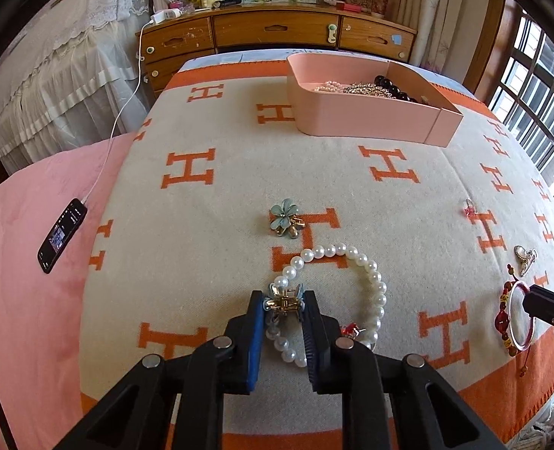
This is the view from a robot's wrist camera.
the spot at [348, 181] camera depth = 172mm
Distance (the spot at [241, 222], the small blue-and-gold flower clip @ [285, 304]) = 64mm
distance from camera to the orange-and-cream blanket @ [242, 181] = 173mm
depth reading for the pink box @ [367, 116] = 182mm
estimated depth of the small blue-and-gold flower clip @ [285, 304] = 117mm
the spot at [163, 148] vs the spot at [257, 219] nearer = the spot at [257, 219]
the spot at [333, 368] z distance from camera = 67mm
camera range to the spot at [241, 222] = 154mm
